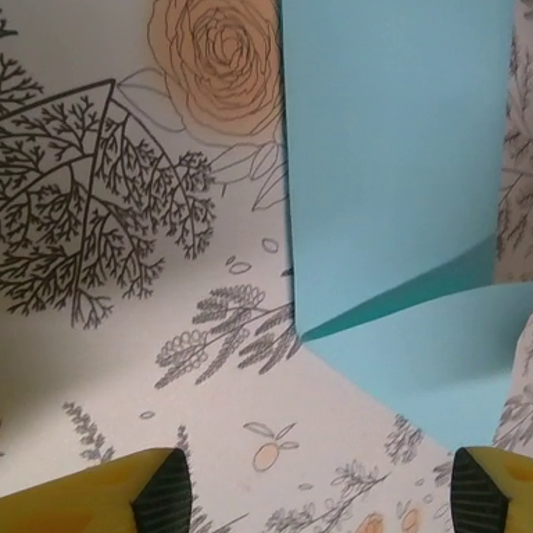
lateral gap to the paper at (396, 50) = Right 0.023m
